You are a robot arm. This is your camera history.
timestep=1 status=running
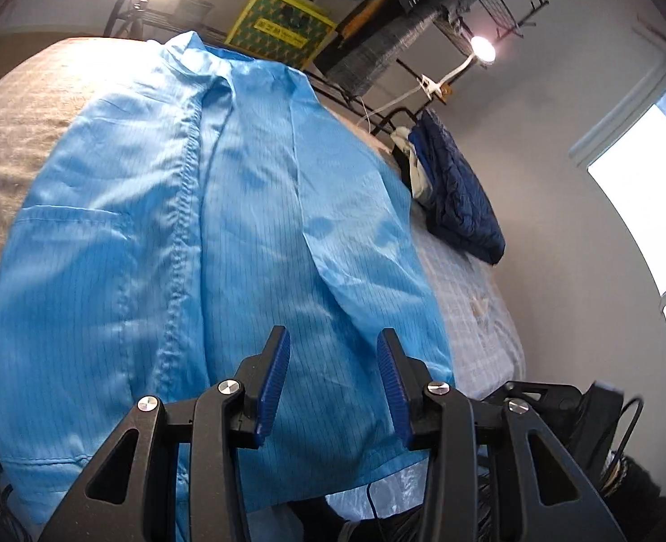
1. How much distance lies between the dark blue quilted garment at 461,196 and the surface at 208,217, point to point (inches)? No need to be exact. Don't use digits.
Eighteen inches.
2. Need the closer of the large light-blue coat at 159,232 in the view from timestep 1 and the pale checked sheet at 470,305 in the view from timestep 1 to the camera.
The large light-blue coat.
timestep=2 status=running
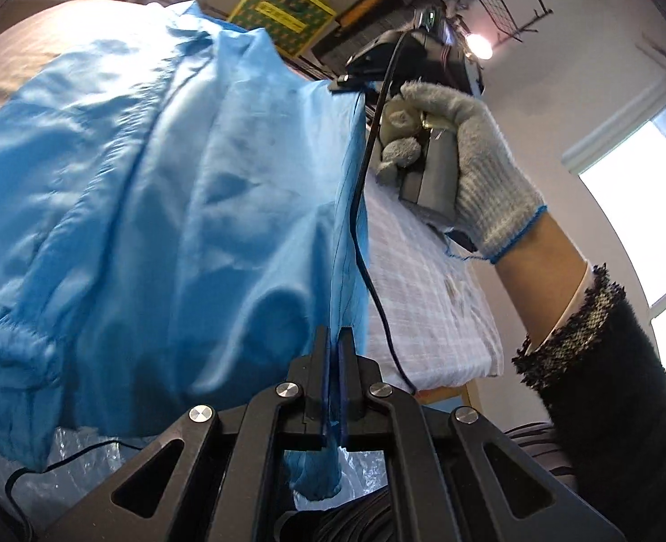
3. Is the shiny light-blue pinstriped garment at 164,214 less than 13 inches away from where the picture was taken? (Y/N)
Y.
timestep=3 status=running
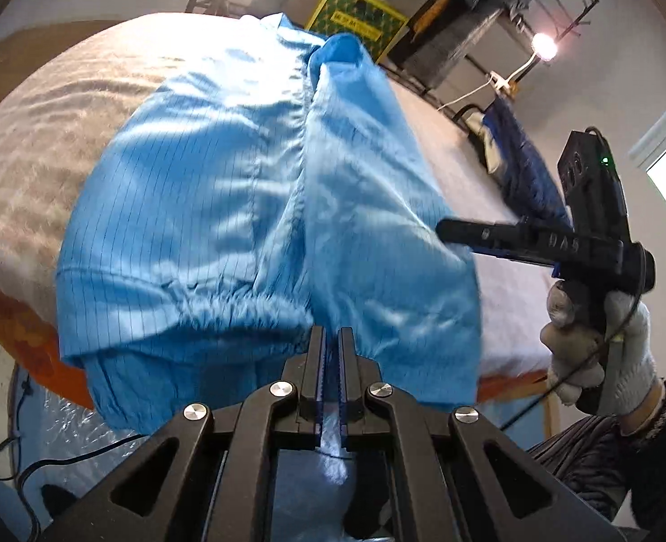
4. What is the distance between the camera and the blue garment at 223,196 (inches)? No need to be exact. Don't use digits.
Six inches.
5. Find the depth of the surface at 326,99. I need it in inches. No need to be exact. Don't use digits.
Nine inches.
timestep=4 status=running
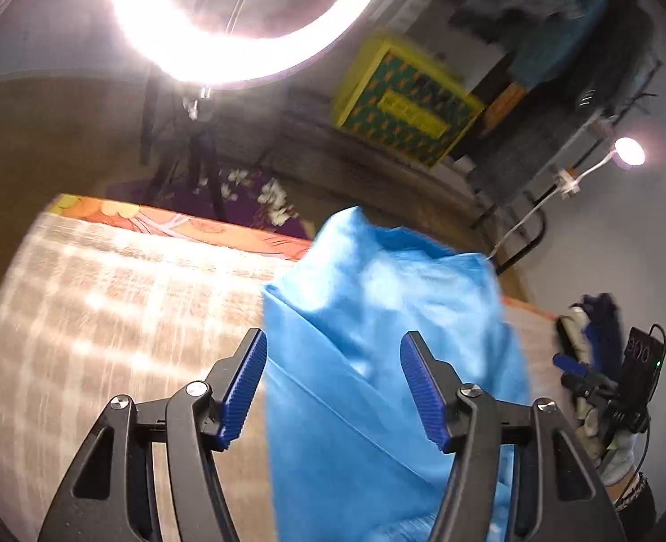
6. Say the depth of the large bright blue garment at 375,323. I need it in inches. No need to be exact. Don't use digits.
Nine inches.
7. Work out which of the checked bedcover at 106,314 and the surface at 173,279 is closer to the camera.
The checked bedcover at 106,314.
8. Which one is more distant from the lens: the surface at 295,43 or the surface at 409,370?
The surface at 295,43.
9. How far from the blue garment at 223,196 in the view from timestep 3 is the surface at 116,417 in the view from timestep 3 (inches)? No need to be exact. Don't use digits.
Five inches.
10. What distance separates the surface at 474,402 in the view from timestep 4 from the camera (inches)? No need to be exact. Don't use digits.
Three inches.
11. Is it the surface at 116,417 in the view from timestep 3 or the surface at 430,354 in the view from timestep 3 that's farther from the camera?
The surface at 430,354 in the view from timestep 3.
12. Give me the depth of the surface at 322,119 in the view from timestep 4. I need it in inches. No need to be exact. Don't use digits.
Twenty-five inches.
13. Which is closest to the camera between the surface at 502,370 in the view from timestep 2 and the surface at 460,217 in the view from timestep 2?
The surface at 460,217 in the view from timestep 2.
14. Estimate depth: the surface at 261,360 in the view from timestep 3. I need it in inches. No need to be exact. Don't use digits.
Five inches.
